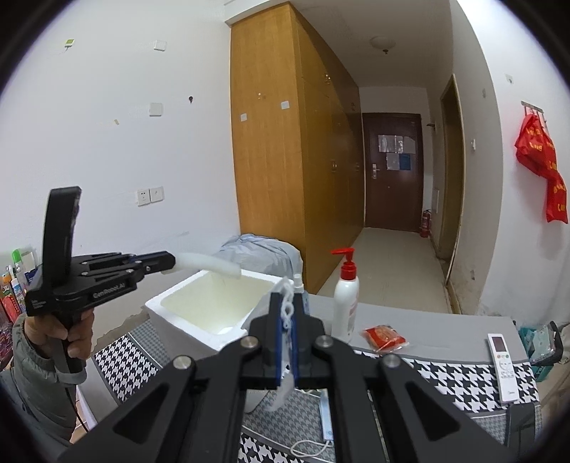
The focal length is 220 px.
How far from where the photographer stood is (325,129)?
1.686m

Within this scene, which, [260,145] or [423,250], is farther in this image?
[423,250]

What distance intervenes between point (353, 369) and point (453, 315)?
1.753ft

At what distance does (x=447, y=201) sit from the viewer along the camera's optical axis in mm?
2034

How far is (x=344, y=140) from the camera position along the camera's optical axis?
7.294 feet

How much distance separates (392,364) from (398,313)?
1.562 ft

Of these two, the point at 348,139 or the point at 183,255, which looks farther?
the point at 348,139

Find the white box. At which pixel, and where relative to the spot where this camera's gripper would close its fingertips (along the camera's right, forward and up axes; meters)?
[210, 306], offset (-0.145, 0.264, -0.086)

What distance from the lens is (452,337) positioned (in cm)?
33.5

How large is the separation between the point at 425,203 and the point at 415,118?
4.748 ft

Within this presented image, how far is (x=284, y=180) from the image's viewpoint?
146.2cm

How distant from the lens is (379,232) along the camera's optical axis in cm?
341.3

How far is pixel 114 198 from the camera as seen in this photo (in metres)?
0.861

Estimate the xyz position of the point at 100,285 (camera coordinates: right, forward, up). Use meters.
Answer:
(-0.151, 0.128, -0.035)

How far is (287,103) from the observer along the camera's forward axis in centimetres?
125.4

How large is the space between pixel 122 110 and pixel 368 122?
3.531 m

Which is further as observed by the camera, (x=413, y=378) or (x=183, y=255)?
(x=183, y=255)

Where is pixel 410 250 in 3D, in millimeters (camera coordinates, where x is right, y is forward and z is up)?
(1682, 2597, -112)
